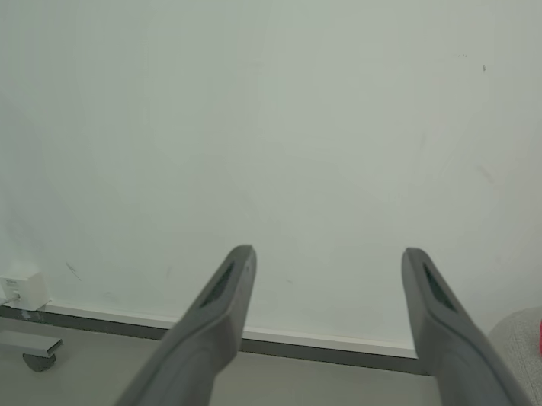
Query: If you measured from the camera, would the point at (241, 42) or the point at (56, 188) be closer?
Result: point at (241, 42)
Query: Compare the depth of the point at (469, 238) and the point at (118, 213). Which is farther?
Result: point at (118, 213)
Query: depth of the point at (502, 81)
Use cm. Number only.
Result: 50.8
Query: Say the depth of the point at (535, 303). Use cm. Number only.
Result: 58.3
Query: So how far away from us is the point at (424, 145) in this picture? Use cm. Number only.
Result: 57.7
